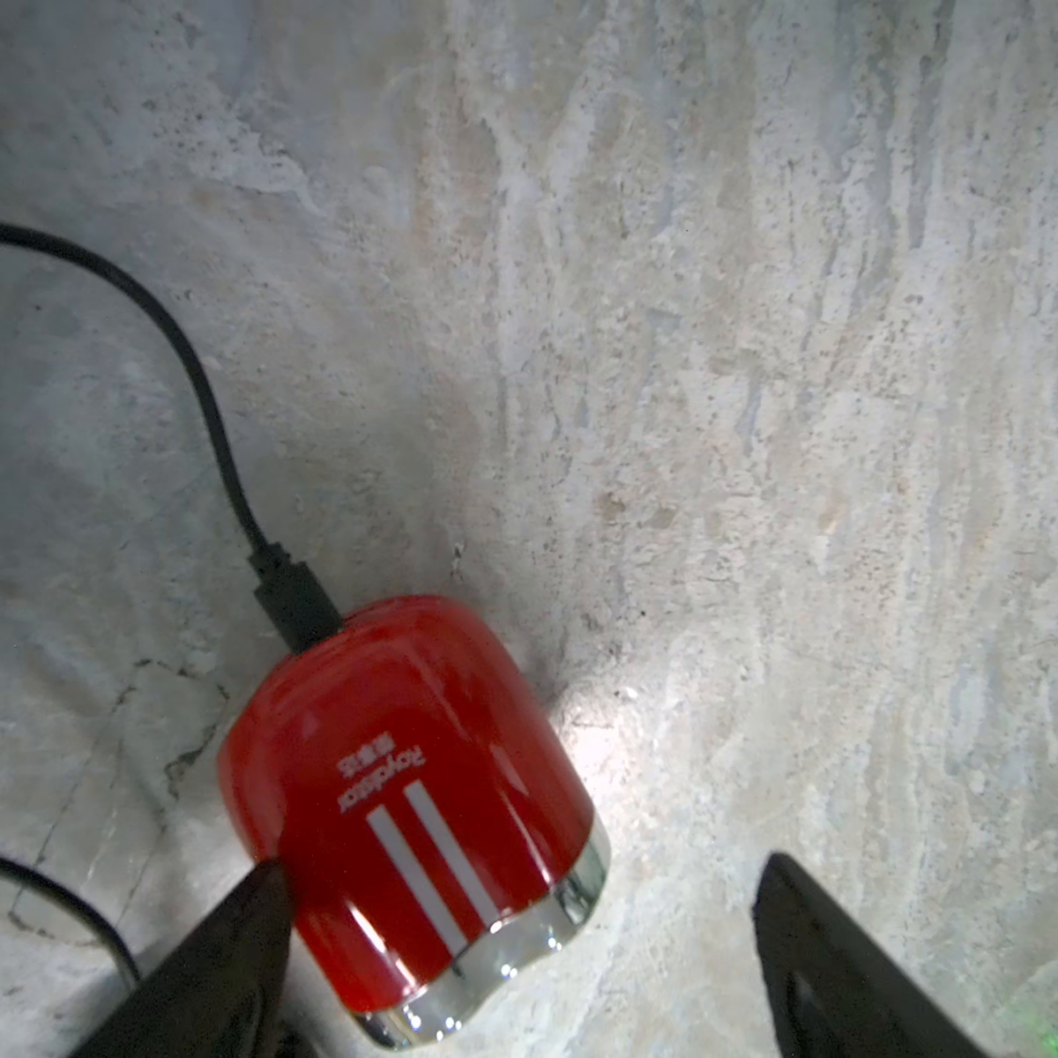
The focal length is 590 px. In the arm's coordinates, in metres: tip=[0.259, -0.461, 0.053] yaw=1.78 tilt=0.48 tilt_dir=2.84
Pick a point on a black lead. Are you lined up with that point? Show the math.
Black lead: pixel (203, 385)
Going straight down, the gripper lands at: (521, 868)
Error right in the picture ≈ -0.055 m
Error up in the picture ≈ 0.077 m
Picture right, in the arm's axes = (cos(yaw), sin(yaw)) = (cos(1.78), sin(1.78)) = (-0.208, 0.978)
Picture up, in the arm's axes = (-sin(yaw), cos(yaw)) = (-0.978, -0.208)
Move = error right × picture right + error up × picture up = -0.055 × (-0.208, 0.978) + 0.077 × (-0.978, -0.208) = (-0.064, -0.070) m
Goal = tip + move = (0.259, -0.461) + (-0.064, -0.070) = (0.195, -0.531) m
Distance to move = √((-0.064)² + (-0.070)²) = 0.095 m
Lined up (within 0.02 m)? 0.095 ≥ 0.02, so no
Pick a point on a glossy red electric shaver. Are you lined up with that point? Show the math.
Glossy red electric shaver: pixel (412, 806)
Going straight down, the gripper lands at: (521, 868)
Error right in the picture ≈ -0.017 m
Error up in the picture ≈ 0.010 m
Picture right, in the arm's axes = (cos(yaw), sin(yaw)) = (cos(1.78), sin(1.78)) = (-0.208, 0.978)
Picture up, in the arm's axes = (-sin(yaw), cos(yaw)) = (-0.978, -0.208)
Move = error right × picture right + error up × picture up = -0.017 × (-0.208, 0.978) + 0.010 × (-0.978, -0.208) = (-0.006, -0.019) m
Goal = tip + move = (0.259, -0.461) + (-0.006, -0.019) = (0.253, -0.480) m
Distance to move = √((-0.006)² + (-0.019)²) = 0.01992 m
Lined up (within 0.02 m)? 0.01992 < 0.02, so yes
